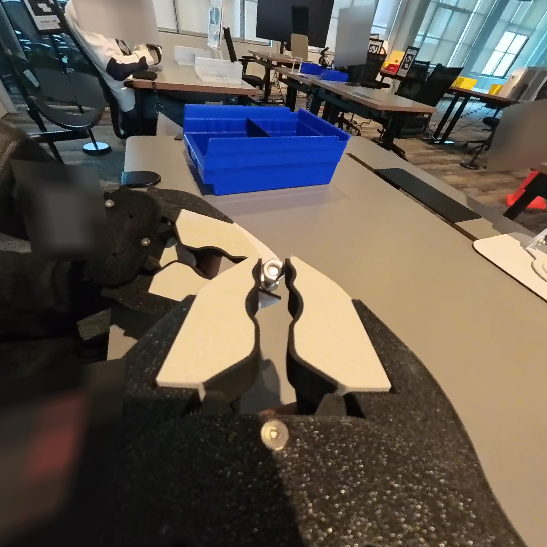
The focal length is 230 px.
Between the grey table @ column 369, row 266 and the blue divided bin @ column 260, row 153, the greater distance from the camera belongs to the blue divided bin.
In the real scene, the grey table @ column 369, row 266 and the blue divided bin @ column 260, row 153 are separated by 10.4 inches, point to point.
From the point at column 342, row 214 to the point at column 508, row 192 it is 147.8 inches.
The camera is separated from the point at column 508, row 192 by 111.1 inches.
